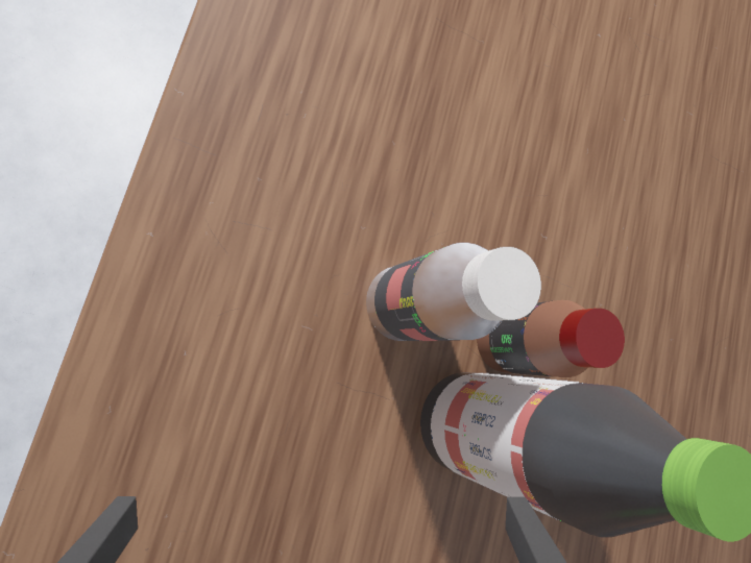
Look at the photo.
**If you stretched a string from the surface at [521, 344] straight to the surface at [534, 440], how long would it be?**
Approximately 8.5 cm

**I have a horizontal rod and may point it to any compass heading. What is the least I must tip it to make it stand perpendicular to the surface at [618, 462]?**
Approximately 26 degrees

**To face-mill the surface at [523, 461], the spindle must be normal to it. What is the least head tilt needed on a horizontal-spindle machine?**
Approximately 1 degree

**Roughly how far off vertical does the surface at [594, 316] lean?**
Approximately 89 degrees

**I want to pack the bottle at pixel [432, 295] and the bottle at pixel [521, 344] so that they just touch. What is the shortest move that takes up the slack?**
Approximately 3.1 cm

